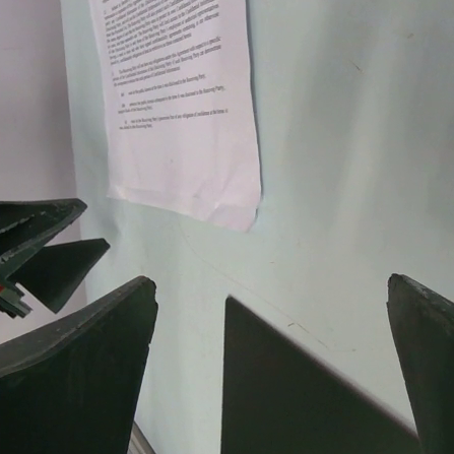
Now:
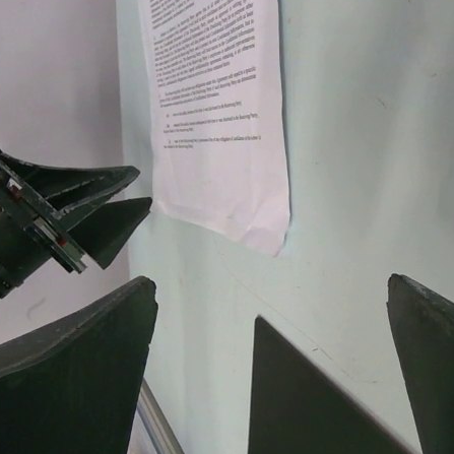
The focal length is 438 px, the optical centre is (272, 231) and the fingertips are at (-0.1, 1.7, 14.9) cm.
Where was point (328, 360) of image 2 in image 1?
[305, 333]
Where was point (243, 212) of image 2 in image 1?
[210, 190]
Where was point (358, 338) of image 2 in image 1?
[336, 308]
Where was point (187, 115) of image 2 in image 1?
[144, 92]
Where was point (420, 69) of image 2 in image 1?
[395, 29]
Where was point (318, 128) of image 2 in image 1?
[290, 97]
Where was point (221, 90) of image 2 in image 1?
[182, 64]
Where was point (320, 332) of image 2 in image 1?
[295, 306]
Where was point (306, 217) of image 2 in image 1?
[279, 190]
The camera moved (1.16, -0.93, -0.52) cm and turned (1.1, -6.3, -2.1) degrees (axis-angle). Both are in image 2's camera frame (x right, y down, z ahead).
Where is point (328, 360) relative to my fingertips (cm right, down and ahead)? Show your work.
Match in image 1: (305, 333)
Lens distortion: small
Without the rotation = (305, 333) rotated by (-1.1, 6.3, 2.1) degrees = (350, 345)
Parallax in x = 350 - 328 = 22 px
Pixels from centre = 350 - 272 = 78 px
Depth = (focal length * move right - pixels from centre * move ahead) / parallax = (438 * 1.16 - 78 * (-0.52)) / 22 = (508.08 - (-40.56)) / 22 = 548.64 / 22 = 24.9 cm
Right of the camera = (x - centre x) * depth / focal length = (328 - 272) * 24.9 / 438 = 3.2 cm
Down from the camera = (y - centre y) * depth / focal length = (360 - 231) * 24.9 / 438 = 7.3 cm
From the fingertips = (right, down, depth) - fingertips = (3.2, 7.3, 24.9) - (-0.1, 1.7, 14.9) = (3.3, 5.6, 10.0) cm
If I closed now, would that point be between the fingertips? no
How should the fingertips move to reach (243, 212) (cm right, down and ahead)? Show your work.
Match in image 1: (210, 190)
Lens distortion: small
Without the rotation = (210, 190) rotated by (-1.1, 6.3, 2.1) degrees = (260, 197)
Parallax in x = 260 - 243 = 17 px
Pixels from centre = 260 - 272 = -12 px
Depth = (focal length * move right - pixels from centre * move ahead) / parallax = (438 * 1.16 - (-12) * (-0.52)) / 17 = (508.08 - 6.24) / 17 = 501.84 / 17 = 29.5 cm
Right of the camera = (x - centre x) * depth / focal length = (243 - 272) * 29.5 / 438 = -2.0 cm
Down from the camera = (y - centre y) * depth / focal length = (212 - 231) * 29.5 / 438 = -1.3 cm
From the fingertips = (right, down, depth) - fingertips = (-2.0, -1.3, 29.5) - (-0.1, 1.7, 14.9) = (-1.9, -3.0, 14.6) cm
If I closed now, would that point be between the fingertips? no
